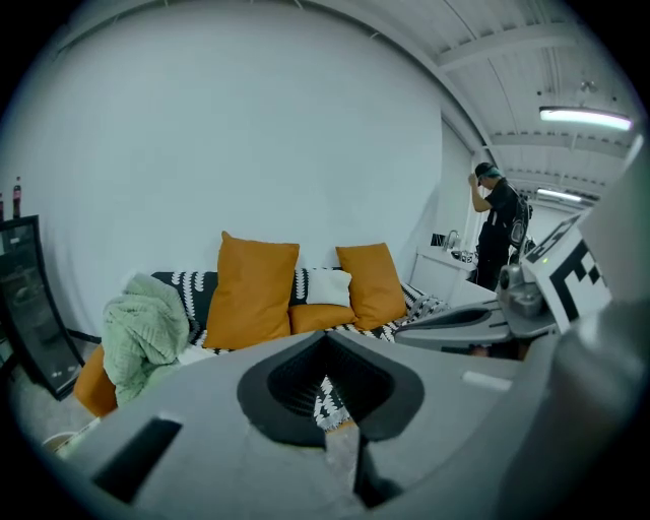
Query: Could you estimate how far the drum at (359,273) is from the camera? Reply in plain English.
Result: I can't see the drum here.
